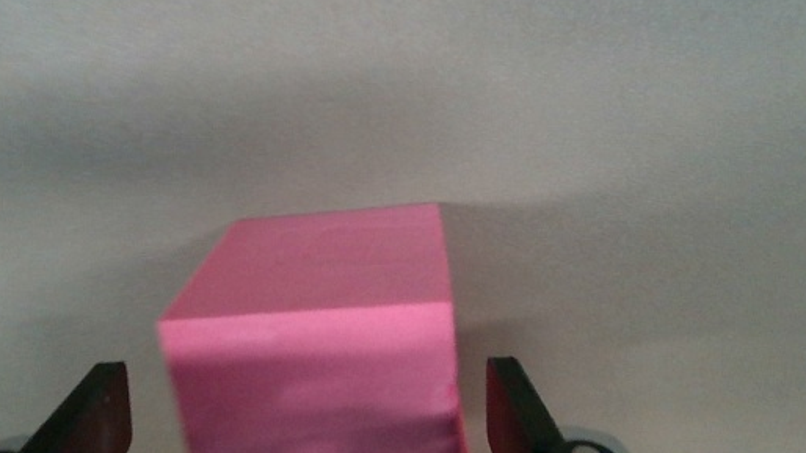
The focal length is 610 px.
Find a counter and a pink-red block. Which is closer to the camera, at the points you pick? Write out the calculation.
Counter: pixel (347, 5), depth ≈ 16.4 cm
Pink-red block: pixel (315, 375), depth ≈ 12.1 cm
Comparison: 12.1 < 16.4
Closer: pink-red block
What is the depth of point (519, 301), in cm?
18.0
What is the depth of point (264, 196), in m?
0.179
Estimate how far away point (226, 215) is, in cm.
18.1
